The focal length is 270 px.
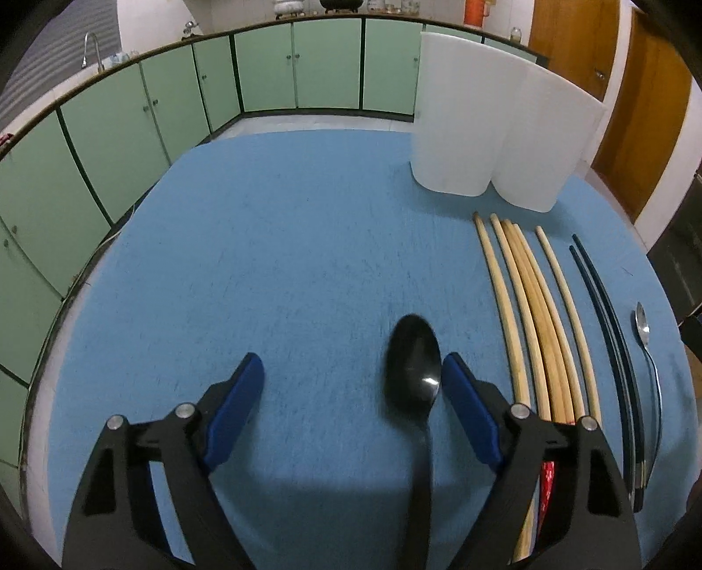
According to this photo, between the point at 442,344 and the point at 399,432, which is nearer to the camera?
the point at 399,432

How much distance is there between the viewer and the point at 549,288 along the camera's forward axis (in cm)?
14.5

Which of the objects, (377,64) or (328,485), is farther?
(377,64)

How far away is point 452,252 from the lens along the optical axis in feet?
0.53

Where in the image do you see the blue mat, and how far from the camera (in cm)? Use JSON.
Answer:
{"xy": [285, 264], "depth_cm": 15.3}

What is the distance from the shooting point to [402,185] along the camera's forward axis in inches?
7.93

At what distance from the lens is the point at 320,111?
1.67 meters

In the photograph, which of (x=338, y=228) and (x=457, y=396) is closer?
(x=457, y=396)

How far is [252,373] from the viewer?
99 millimetres

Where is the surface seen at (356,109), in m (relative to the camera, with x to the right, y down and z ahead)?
(0.040, -1.237, 1.618)

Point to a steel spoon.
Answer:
(648, 352)

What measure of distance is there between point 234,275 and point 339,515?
13.5 cm

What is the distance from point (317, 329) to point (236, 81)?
221.9 centimetres

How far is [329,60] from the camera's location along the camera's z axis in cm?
132.7

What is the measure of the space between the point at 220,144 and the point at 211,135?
5.454 ft

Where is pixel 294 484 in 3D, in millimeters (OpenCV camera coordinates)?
(-23, 81, 85)

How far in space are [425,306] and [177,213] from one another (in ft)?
0.67

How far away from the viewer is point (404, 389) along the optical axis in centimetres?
9.2

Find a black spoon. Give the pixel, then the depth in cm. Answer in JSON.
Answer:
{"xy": [415, 374], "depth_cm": 9.3}

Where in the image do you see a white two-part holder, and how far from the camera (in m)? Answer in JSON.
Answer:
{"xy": [492, 132], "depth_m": 0.148}

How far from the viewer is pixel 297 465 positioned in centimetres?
9.1
